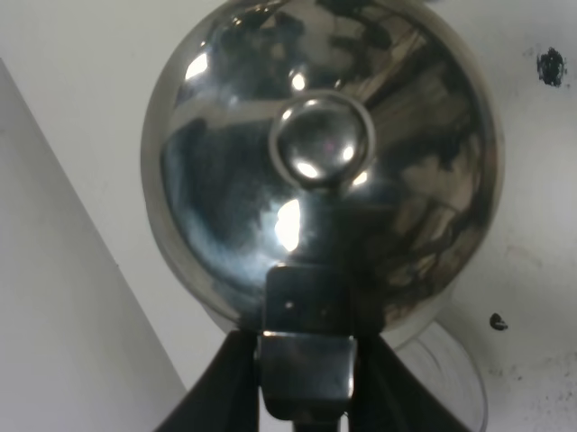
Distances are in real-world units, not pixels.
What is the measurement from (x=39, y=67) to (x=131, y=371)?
0.846ft

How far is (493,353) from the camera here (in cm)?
25.0

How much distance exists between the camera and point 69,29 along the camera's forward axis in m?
0.36

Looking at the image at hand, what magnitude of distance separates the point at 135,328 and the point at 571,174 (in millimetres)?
388

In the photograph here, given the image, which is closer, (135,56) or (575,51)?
(575,51)

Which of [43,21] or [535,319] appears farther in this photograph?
[43,21]

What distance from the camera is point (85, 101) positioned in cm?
37.4

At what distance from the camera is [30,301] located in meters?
0.43

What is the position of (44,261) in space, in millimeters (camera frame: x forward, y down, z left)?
(450, 38, 197)

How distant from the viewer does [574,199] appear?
0.689ft

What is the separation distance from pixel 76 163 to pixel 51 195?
72 millimetres

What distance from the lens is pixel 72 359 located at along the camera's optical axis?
1.472 feet

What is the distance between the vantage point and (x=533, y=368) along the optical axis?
0.787ft

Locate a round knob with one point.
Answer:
(323, 144)

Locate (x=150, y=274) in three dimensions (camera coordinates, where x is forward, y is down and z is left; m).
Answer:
(0.395, 0.043, 0.098)

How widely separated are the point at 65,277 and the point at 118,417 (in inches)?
4.89

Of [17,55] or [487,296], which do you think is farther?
[17,55]

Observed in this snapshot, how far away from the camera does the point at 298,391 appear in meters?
0.09
